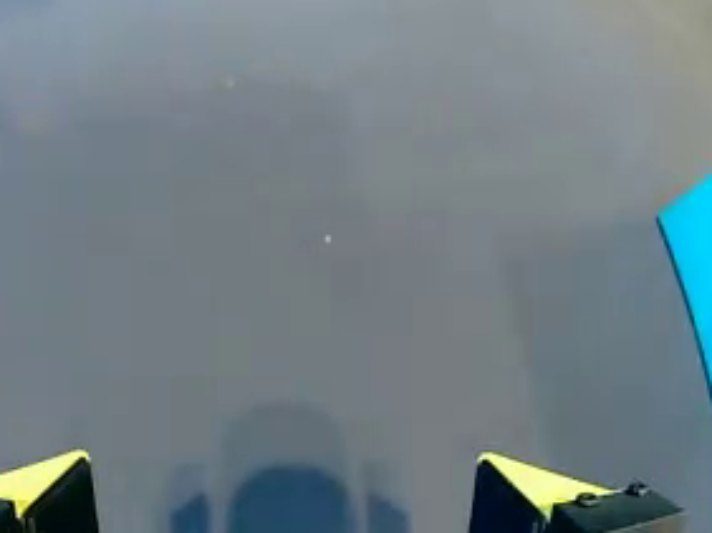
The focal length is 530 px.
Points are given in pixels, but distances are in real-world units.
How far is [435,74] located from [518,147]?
0.079 metres

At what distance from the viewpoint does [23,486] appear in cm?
7.9

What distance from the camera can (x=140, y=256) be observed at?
0.966 feet

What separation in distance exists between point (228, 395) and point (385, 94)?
22.1cm

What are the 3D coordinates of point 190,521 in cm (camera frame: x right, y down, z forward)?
(-8.5, 13.8, 25.2)

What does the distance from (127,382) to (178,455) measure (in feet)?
0.164

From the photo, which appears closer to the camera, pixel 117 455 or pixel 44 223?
pixel 117 455

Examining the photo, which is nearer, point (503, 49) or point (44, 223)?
point (44, 223)

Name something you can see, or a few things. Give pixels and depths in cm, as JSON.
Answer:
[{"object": "table", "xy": [276, 155], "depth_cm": 32.6}]

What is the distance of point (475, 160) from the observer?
343mm

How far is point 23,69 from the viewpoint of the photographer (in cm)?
32.7

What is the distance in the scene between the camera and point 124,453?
25.8 cm

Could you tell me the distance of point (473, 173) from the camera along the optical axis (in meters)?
0.340

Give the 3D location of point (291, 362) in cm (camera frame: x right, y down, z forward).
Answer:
(-3.5, 5.3, 28.7)

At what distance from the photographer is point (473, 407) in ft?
0.956

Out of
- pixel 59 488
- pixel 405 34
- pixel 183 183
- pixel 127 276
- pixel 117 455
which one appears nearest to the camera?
pixel 59 488

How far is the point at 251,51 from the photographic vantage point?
0.350 meters

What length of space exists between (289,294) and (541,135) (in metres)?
0.212
